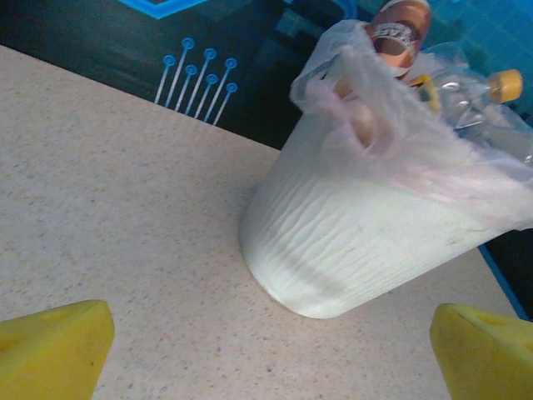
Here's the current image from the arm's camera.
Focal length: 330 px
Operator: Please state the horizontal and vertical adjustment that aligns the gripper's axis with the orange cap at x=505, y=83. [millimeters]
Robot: Aligning the claw with the orange cap at x=505, y=83 in the gripper's own frame takes 226 mm to the right and 32 mm up.
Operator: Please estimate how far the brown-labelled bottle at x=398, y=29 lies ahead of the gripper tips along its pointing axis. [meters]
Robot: 0.282 m in the pointing direction.
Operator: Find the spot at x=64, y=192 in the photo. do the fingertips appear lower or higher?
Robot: In the photo, the fingertips appear lower than the spot at x=64, y=192.
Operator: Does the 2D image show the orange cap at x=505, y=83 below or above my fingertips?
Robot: The orange cap at x=505, y=83 appears above the fingertips in the 2D image.
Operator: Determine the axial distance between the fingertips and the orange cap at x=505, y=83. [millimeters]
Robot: About 265 mm, forward only.
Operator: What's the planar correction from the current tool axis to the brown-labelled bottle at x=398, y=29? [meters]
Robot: The gripper should go 0.120 m to the right and 0.078 m up.
